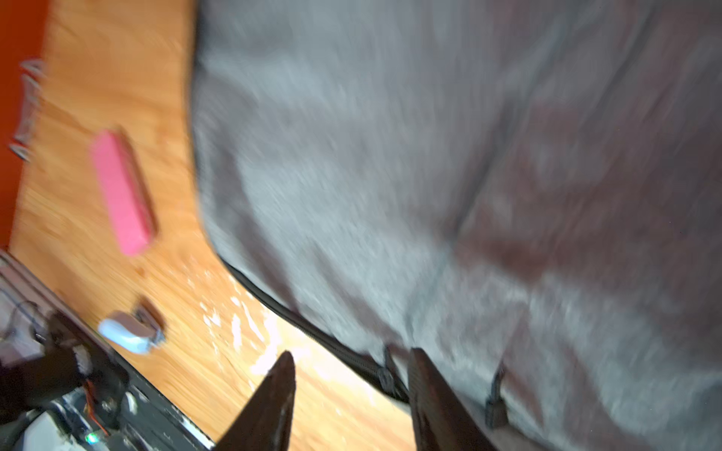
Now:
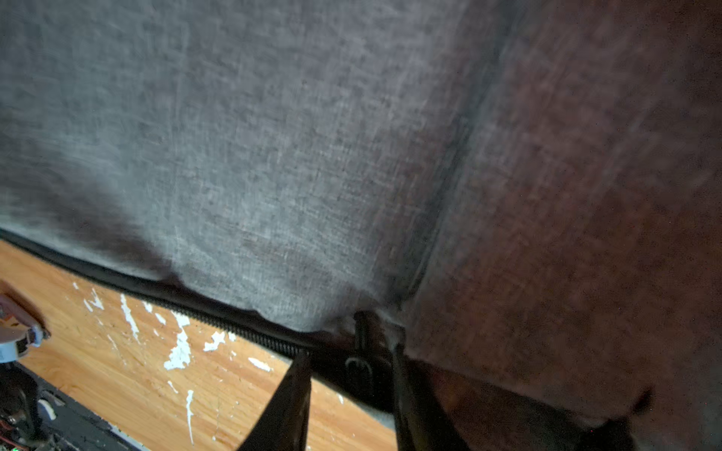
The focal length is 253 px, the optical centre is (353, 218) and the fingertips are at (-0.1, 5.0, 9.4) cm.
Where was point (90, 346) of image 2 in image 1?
[195, 350]
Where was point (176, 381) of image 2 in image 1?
[256, 381]
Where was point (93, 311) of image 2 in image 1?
[209, 325]
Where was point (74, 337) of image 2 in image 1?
[185, 342]
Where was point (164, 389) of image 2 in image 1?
[244, 388]
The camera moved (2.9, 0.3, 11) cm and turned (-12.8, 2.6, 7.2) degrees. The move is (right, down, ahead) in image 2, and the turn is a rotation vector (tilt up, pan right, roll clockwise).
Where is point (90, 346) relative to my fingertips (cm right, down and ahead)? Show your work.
In image 1: (195, 350)
Lens distortion: small
Corrected for the turn = (195, 350) rotated by (12.8, -2.6, -7.2) degrees = (208, 305)
Disparity in x = 208 - 90 = 118 px
Pixels from centre = 208 - 353 = -145 px
Depth = (focal length * move right - pixels from centre * move ahead) / disparity = (253 * 2.9 - (-145) * 11) / 118 = (733.7 - (-1595)) / 118 = 2328.7 / 118 = 19.7 cm
Right of the camera ≈ -20.5 cm
Down from the camera ≈ 9.4 cm
From the fingertips = (right, down, depth) - fingertips = (-20.5, 9.4, 19.7) - (-0.1, 5.0, 9.4) = (-20.4, 4.4, 10.3) cm
Is that point where the fingertips would close? no
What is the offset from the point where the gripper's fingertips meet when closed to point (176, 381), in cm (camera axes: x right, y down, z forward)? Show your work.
In image 1: (256, 381)
Lens distortion: small
Corrected for the turn = (256, 381) rotated by (12.8, -2.6, -7.2) degrees = (270, 322)
Disparity in x = 270 - 176 = 94 px
Pixels from centre = 270 - 353 = -83 px
Depth = (focal length * move right - pixels from centre * move ahead) / disparity = (253 * 2.9 - (-83) * 11) / 94 = (733.7 - (-913)) / 94 = 1646.7 / 94 = 17.5 cm
Right of the camera ≈ -12.2 cm
Down from the camera ≈ 10.6 cm
From the fingertips = (right, down, depth) - fingertips = (-12.2, 10.6, 17.5) - (-0.1, 5.0, 9.4) = (-12.1, 5.6, 8.1) cm
Is that point where the fingertips would close? no
